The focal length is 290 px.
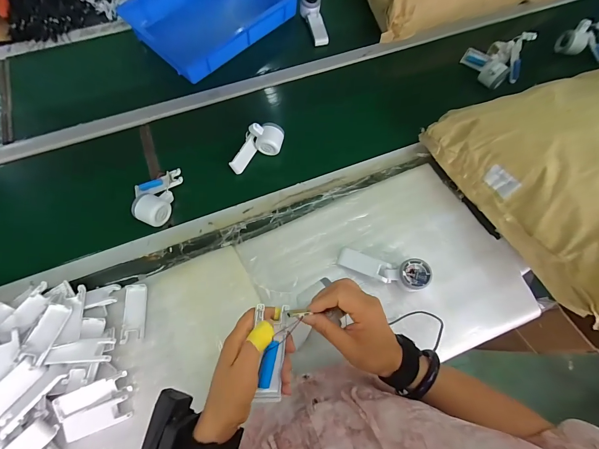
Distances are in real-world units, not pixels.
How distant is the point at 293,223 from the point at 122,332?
1.258 ft

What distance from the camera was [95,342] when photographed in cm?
50.8

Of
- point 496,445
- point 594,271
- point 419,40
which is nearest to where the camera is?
point 496,445

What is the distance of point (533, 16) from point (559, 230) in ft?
3.053

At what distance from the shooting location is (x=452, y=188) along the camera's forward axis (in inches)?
26.35

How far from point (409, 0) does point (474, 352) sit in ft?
4.021

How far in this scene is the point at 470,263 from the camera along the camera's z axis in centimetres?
59.8

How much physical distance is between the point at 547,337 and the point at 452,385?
0.715 meters

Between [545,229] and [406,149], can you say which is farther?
[406,149]

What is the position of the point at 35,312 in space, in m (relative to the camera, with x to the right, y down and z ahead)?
(-0.466, 0.156, 0.510)

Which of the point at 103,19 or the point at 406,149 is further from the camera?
the point at 103,19

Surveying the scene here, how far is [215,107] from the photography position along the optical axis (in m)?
0.734

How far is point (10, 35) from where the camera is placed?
2.583 feet

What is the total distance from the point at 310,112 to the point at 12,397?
81.5cm

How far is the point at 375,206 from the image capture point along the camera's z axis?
629 millimetres

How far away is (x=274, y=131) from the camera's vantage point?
0.665 meters

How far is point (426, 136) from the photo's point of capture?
64.9cm

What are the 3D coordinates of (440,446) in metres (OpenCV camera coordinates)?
(0.114, 0.180, 0.233)

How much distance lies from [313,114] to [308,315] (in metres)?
0.605

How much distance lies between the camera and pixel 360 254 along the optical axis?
1.944 feet

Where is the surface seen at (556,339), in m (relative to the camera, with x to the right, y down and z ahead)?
(0.719, 0.323, 0.808)

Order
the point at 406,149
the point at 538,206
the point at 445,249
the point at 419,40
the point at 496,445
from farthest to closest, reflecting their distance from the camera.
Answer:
the point at 419,40
the point at 406,149
the point at 445,249
the point at 538,206
the point at 496,445
